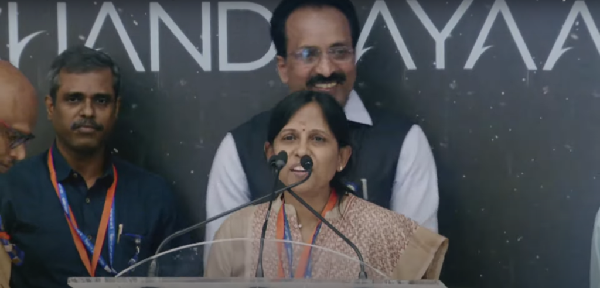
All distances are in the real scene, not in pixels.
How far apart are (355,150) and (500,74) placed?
69 cm

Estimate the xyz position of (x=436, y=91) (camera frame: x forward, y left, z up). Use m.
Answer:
(6.20, -0.56, 0.22)

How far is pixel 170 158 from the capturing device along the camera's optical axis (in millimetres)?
6254

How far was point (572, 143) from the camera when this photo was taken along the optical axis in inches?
243

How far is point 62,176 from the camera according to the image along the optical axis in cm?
612

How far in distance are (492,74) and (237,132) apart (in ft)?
3.53

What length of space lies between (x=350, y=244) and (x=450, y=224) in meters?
1.03

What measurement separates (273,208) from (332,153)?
0.32 m

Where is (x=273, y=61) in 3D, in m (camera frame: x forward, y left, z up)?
(6.25, 0.11, 0.34)

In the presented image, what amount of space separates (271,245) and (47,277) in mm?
2169

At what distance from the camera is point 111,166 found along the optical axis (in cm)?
625

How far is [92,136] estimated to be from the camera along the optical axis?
6223 millimetres

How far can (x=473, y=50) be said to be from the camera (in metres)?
6.19

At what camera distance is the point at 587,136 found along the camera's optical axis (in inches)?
243

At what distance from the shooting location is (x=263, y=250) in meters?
4.09

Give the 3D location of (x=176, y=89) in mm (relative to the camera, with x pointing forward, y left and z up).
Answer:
(6277, 514, 228)

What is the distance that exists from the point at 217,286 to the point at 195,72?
2.75 m

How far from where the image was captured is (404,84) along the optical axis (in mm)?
6207
